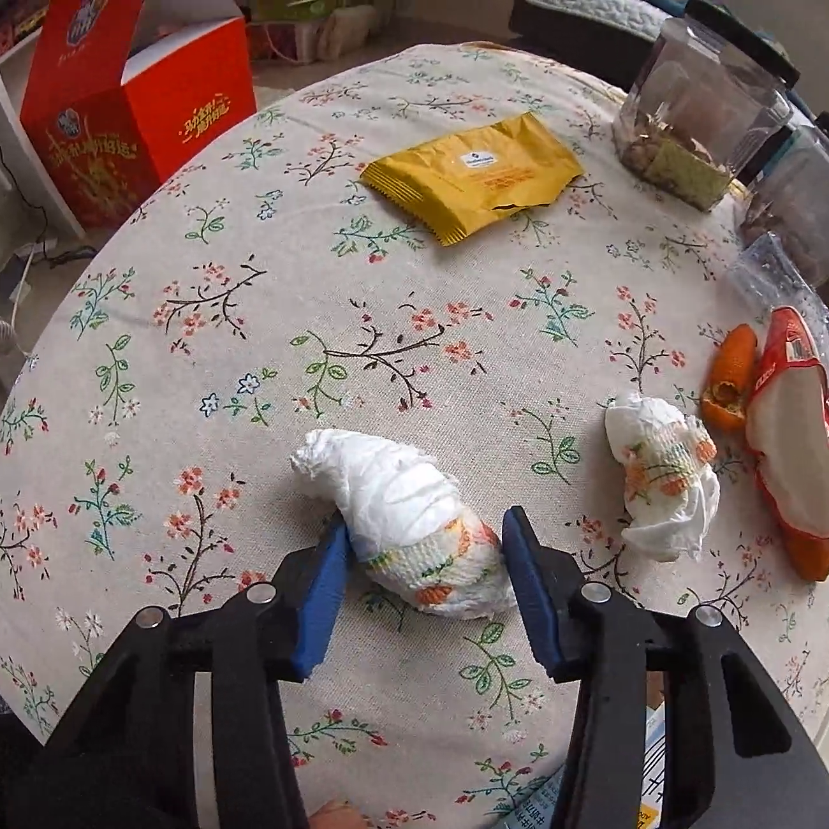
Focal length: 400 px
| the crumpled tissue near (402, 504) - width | 3.7 centimeters. |
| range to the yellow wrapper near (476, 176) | 17.9 centimeters. |
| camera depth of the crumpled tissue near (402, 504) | 10.5 centimeters. |
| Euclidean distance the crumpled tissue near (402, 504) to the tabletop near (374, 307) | 8.8 centimeters. |
